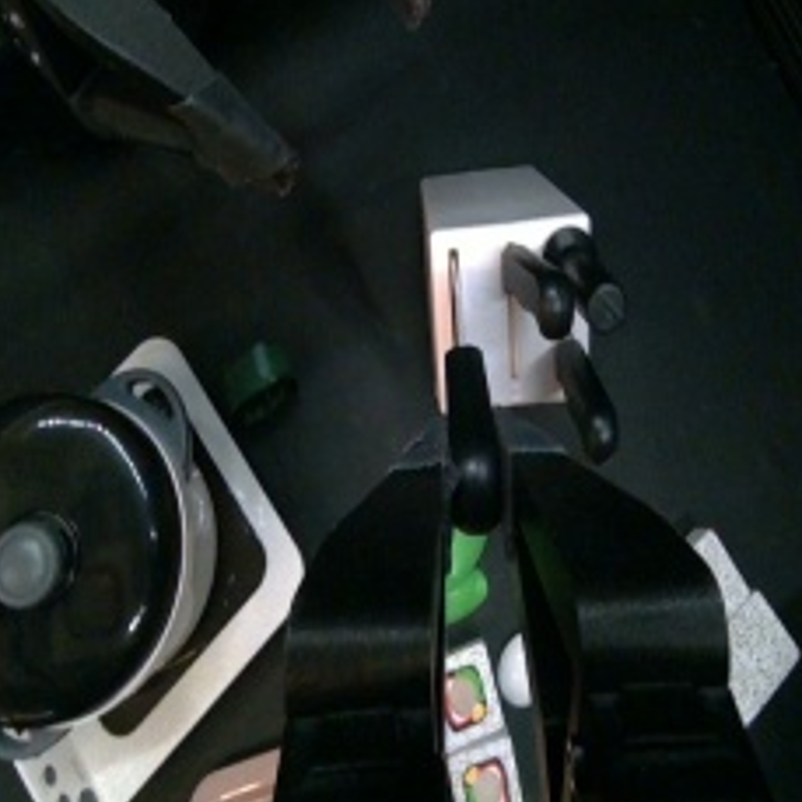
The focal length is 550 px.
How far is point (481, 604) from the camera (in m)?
0.339
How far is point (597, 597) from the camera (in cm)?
7.3
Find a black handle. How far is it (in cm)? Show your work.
Pixel: (471, 457)
Endpoints: (451, 441), (500, 440)
Apparent size = sqrt((500 - 451)**2 + (441 - 440)**2) = 49 px
Real size ~ 1.1 cm
Distance from the camera = focal length * real size / apparent size = 550 * 1.1 / 49 = 12.3 cm
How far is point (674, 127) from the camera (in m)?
0.399
